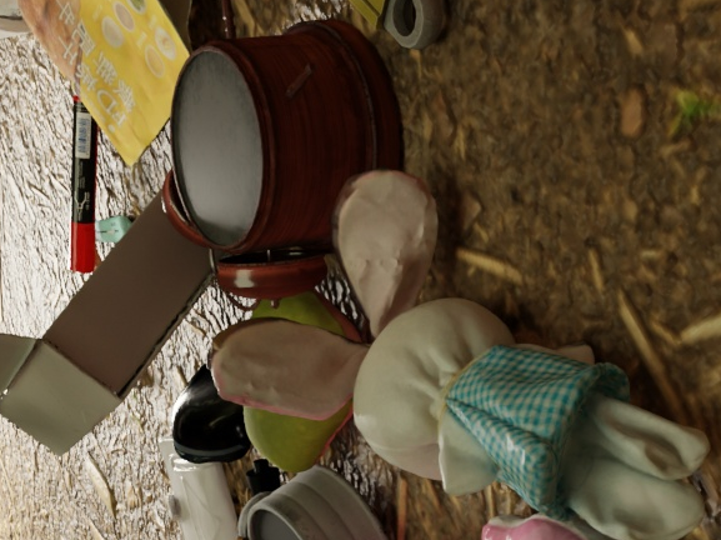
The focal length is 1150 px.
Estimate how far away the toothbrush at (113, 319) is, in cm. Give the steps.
Edges: (113, 248), (121, 399)
Actual span across the view ≈ 12.8 cm
Apparent span = √((121 − 113)² + (399 − 248)²) = 151 px
Depth = focal length × actual span ÷ apparent span = 1150 × 12.8 ÷ 151 = 97.5 cm
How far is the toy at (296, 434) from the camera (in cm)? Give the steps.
Edges: (306, 291), (296, 474)
Actual span across the view ≈ 10.3 cm
Apparent span = √((306 − 296)² + (474 − 291)²) = 183 px
Depth = focal length × actual span ÷ apparent span = 1150 × 10.3 ÷ 183 = 64.7 cm
